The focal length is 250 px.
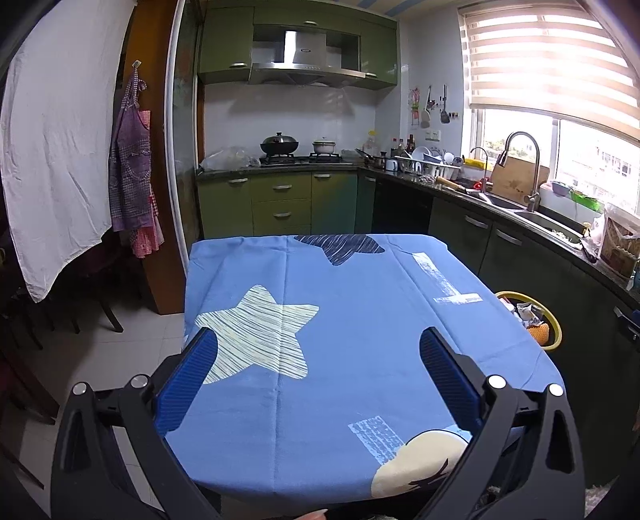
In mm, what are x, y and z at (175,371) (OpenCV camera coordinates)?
(-52, 40, 73)

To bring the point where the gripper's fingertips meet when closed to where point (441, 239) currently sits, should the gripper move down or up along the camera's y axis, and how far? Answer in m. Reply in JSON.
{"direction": "up", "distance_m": 0.150}

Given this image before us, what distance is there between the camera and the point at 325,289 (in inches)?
18.34

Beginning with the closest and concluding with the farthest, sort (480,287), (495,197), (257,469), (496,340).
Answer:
(257,469) → (496,340) → (480,287) → (495,197)

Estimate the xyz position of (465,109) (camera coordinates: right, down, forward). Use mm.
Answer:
(1095, -1122, 1312)

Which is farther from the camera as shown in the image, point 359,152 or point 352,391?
point 359,152

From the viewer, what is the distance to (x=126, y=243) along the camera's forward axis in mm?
1331

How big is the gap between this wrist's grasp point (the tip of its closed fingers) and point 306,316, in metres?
0.27

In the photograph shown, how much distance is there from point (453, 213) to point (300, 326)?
1023mm

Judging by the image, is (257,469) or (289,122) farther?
(289,122)

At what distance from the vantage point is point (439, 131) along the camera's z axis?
1.61 m

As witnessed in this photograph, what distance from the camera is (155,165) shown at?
971 millimetres

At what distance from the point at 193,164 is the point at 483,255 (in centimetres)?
194.4

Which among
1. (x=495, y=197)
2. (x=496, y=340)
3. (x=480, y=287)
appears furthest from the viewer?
(x=495, y=197)

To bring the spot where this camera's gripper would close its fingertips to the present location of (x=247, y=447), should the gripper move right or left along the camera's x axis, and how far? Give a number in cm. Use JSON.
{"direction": "left", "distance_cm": 7.3}

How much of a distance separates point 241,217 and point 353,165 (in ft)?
3.24

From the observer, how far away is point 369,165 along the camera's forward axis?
1.97 m

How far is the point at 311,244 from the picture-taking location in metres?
0.61

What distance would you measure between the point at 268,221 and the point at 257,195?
0.23m

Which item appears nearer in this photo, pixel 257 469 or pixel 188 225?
pixel 257 469

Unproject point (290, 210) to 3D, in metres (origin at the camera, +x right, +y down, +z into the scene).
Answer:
(-0.213, -0.402, 1.898)

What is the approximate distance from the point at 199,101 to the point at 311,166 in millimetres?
1167

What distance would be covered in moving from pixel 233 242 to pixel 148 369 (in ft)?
3.39

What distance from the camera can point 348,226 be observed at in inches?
83.66

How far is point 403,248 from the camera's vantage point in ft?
2.00

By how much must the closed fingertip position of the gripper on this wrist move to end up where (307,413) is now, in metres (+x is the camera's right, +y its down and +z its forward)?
(-0.011, 0.135, 0.108)

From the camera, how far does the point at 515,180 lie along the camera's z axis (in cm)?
105.8
